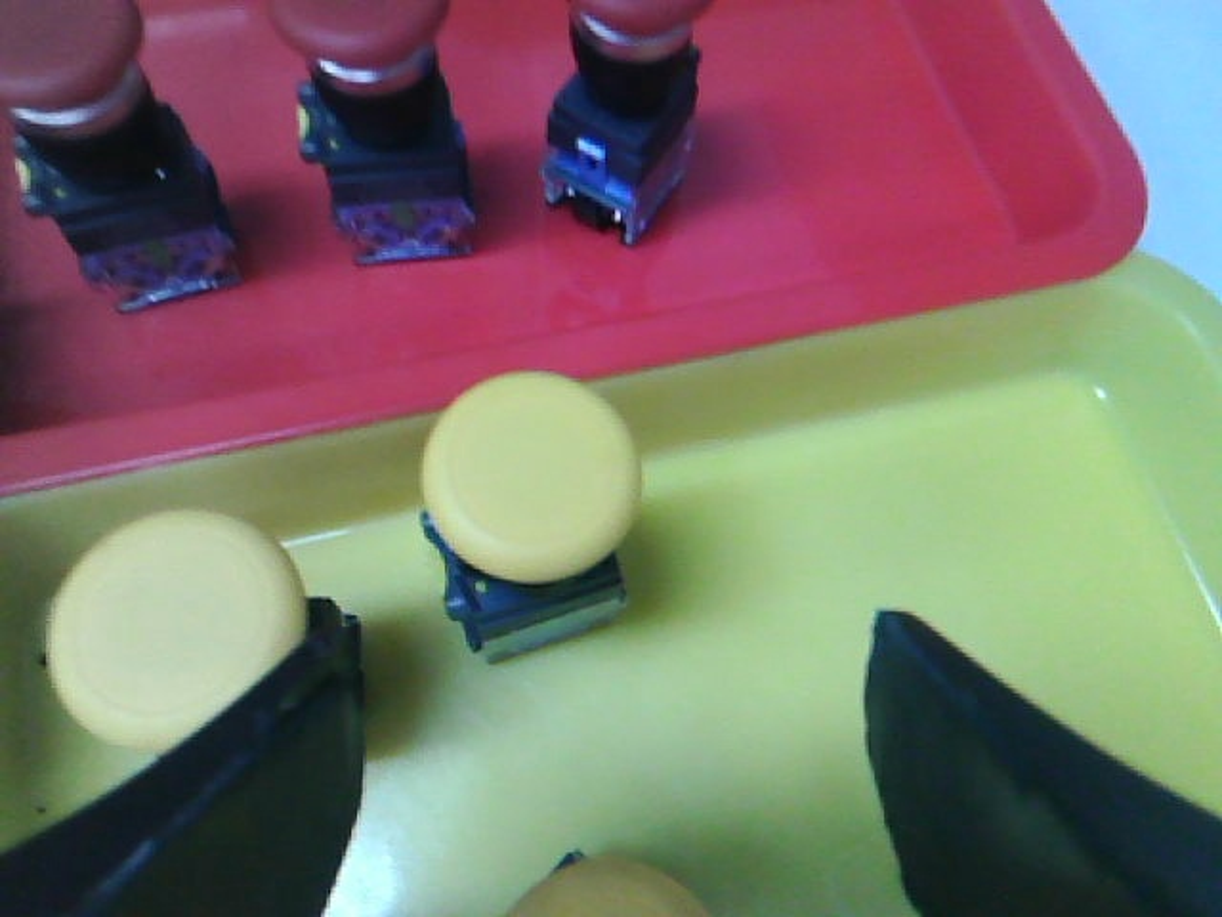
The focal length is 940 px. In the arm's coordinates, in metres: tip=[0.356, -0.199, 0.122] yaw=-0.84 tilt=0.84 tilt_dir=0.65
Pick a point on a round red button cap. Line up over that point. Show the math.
Round red button cap: at (354, 33)
Spot straight below the gripper: (588, 800)
Error right in the image ≈ -0.052 m
Error up in the image ≈ 0.141 m
Image right, in the arm's axes = (cos(yaw), sin(yaw)) = (cos(-0.84), sin(-0.84)) = (0.667, -0.745)
Image up, in the arm's axes = (-sin(yaw), cos(yaw)) = (0.745, 0.667)
Move = error right × image right + error up × image up = -0.052 × (0.667, -0.745) + 0.141 × (0.745, 0.667) = (0.070, 0.133) m
Goal = tip + move = (0.356, -0.199) + (0.070, 0.133) = (0.426, -0.066) m
Length of the move = √(0.070² + 0.133²) = 0.150 m
Already lined up (within 0.02 m)? 0.150 ≥ 0.02, so no
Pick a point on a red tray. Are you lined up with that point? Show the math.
Red tray: at (905, 157)
Spot straight below the gripper: (588, 800)
Error right in the image ≈ 0.102 m
Error up in the image ≈ 0.190 m
Image right, in the arm's axes = (cos(yaw), sin(yaw)) = (cos(-0.84), sin(-0.84)) = (0.667, -0.745)
Image up, in the arm's axes = (-sin(yaw), cos(yaw)) = (0.745, 0.667)
Move = error right × image right + error up × image up = 0.102 × (0.667, -0.745) + 0.190 × (0.745, 0.667) = (0.210, 0.051) m
Goal = tip + move = (0.356, -0.199) + (0.210, 0.051) = (0.566, -0.148) m
Length of the move = √(0.210² + 0.051²) = 0.216 m
Lined up (within 0.02 m)? 0.216 ≥ 0.02, so no
